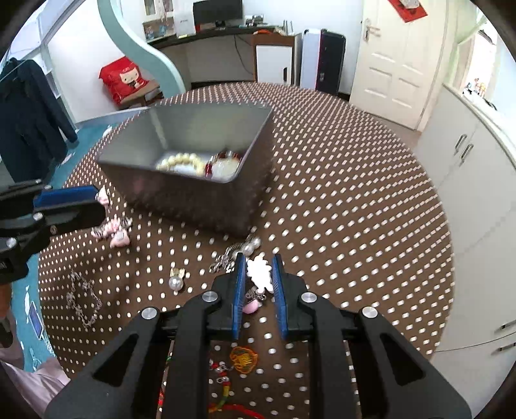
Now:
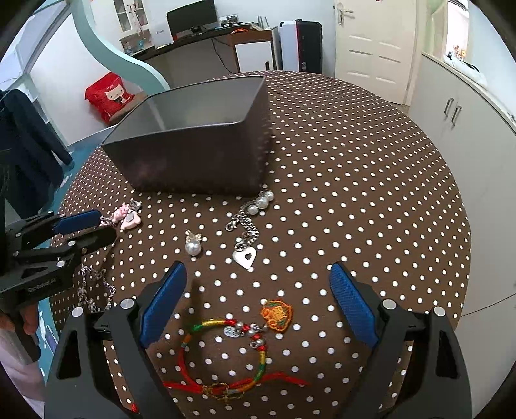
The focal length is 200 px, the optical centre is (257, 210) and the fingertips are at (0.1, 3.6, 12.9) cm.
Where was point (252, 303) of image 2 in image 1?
[223, 344]
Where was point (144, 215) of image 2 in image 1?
[133, 235]
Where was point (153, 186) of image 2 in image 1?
[145, 207]
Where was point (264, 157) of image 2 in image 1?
[258, 194]
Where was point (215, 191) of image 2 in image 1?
[205, 225]
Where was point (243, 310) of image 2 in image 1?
[214, 348]
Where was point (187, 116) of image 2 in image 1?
[190, 135]
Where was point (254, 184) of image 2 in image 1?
[242, 228]
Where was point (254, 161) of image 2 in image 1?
[244, 206]
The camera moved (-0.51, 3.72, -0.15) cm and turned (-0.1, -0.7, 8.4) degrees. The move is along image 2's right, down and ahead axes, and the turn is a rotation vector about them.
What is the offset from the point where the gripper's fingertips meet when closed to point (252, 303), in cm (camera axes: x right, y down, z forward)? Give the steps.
In image 1: (223, 344)
Lens distortion: too large to triangulate
Estimated depth ~ 11.9 cm
Right of the camera ~ -0.4 cm
Down from the camera ~ 6.0 cm
From the fingertips = (right, down, depth) - fingertips = (-0.4, 6.0, 11.9) - (0.1, 3.6, 12.9) = (-0.5, 2.4, -1.0) cm
Between the fingers? no
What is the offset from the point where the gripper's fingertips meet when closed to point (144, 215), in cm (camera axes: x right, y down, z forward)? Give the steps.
In image 1: (133, 235)
Lens distortion: too large to triangulate
Estimated depth ~ 17.2 cm
Right of the camera ~ -11.0 cm
Down from the camera ~ 0.5 cm
From the fingertips = (right, down, depth) - fingertips = (-11.0, 0.5, 17.2) - (0.1, 3.6, 12.9) = (-11.1, -3.1, 4.3) cm
Between the fingers? no
